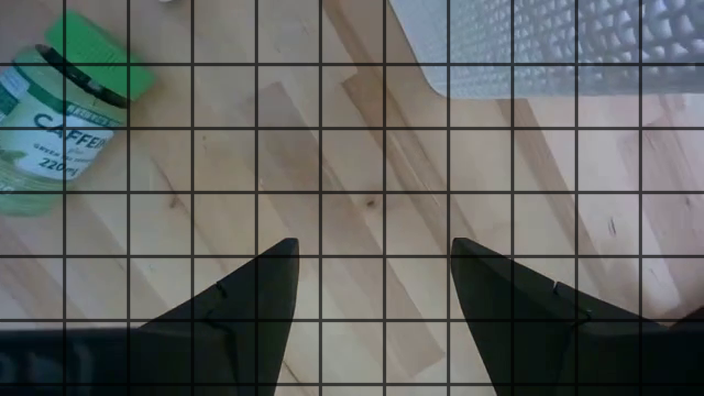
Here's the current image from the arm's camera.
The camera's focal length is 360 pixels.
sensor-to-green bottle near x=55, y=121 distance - 16.6 centimeters
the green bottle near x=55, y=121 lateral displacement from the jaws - Left: 14.9 centimeters
